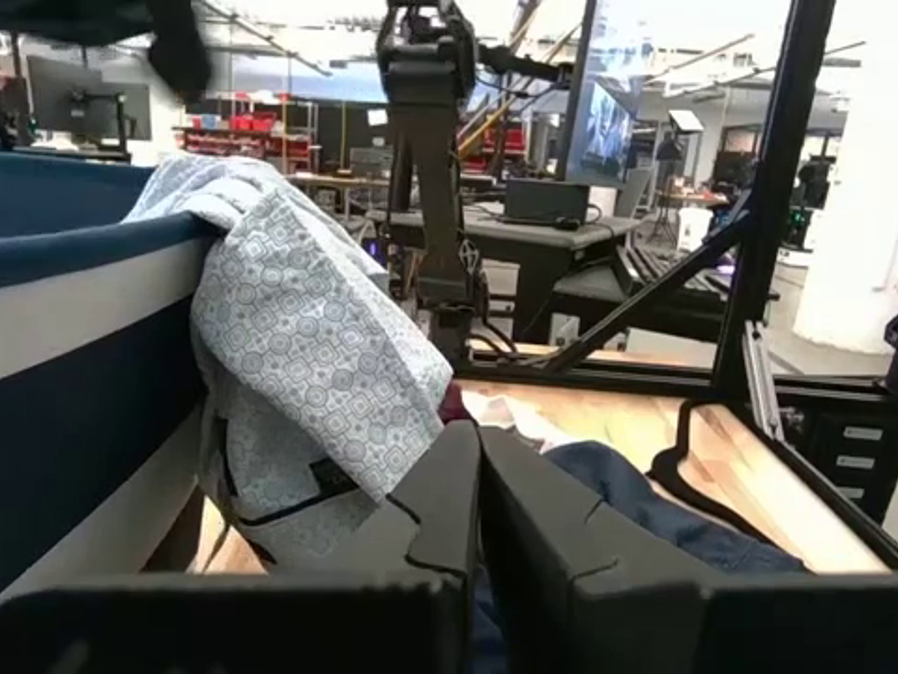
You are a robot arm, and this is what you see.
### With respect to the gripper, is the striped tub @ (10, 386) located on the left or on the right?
Confirmed: left.

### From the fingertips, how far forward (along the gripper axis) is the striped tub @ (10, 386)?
Approx. 4.5 cm.

